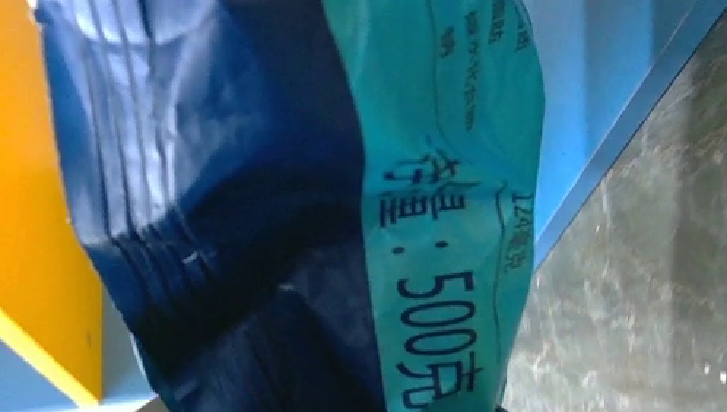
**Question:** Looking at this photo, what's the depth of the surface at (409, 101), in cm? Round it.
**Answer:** ~6cm.

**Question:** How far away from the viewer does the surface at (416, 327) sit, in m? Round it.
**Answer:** ~0.07m.

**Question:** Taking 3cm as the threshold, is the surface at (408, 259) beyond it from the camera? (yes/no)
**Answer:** Yes.

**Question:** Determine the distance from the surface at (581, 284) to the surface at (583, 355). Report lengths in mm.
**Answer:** ~35mm.

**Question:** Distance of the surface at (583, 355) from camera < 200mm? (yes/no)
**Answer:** No.

